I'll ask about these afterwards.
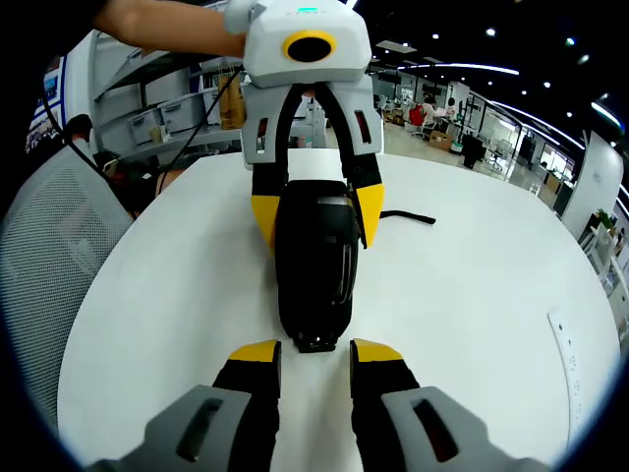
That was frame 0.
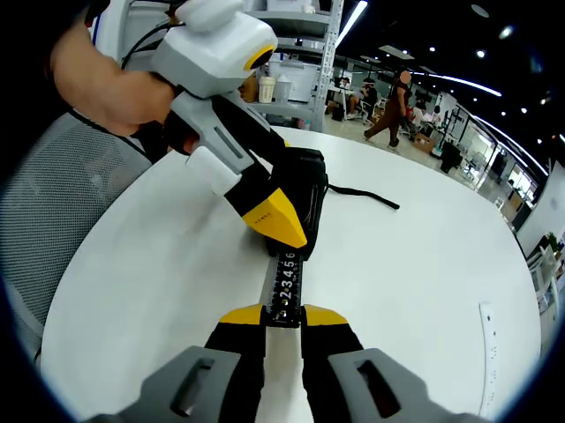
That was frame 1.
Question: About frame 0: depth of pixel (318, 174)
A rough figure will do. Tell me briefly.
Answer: The camera sees pixel (318, 174) at a depth of 32cm.

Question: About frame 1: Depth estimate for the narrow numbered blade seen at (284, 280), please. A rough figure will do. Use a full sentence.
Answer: Measured from the camera, the narrow numbered blade seen at (284, 280) is 13cm away.

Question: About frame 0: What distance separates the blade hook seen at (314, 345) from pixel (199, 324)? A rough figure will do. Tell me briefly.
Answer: Straight-line distance, the blade hook seen at (314, 345) to pixel (199, 324): 9cm.

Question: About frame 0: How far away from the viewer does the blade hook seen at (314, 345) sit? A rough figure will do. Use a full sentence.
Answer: Measured from the camera, the blade hook seen at (314, 345) is 11cm away.

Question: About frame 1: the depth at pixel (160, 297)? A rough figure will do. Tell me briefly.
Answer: Pixel (160, 297) lies at roughly 13cm from the camera.

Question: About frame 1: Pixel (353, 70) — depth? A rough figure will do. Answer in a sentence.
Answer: The distance from the camera to pixel (353, 70) comes out to 383cm.

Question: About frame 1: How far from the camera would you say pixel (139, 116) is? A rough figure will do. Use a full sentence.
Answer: From where the picture was taken, pixel (139, 116) is about 8cm away.

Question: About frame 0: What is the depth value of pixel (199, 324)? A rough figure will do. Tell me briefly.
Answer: Along the camera's viewing axis, pixel (199, 324) is 13cm out.

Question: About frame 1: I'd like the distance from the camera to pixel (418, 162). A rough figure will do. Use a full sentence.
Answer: Seen from the camera, pixel (418, 162) lies at a depth of 260cm.

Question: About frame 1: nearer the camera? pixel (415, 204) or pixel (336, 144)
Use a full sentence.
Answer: When pixel (415, 204) and pixel (336, 144) are compared by distance to the camera, the closer is pixel (415, 204).

